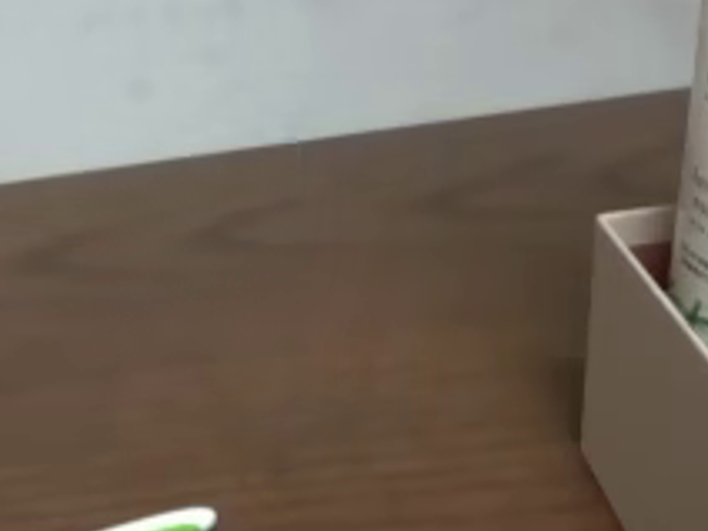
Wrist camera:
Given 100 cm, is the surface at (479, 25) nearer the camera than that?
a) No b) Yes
b
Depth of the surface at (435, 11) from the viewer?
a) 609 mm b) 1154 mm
a
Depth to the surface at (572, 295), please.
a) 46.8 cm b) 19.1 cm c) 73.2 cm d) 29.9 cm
a
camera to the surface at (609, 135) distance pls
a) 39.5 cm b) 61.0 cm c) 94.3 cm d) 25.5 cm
b
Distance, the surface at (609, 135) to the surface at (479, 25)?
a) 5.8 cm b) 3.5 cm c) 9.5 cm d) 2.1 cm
c
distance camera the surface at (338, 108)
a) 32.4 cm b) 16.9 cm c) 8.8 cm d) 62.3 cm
d
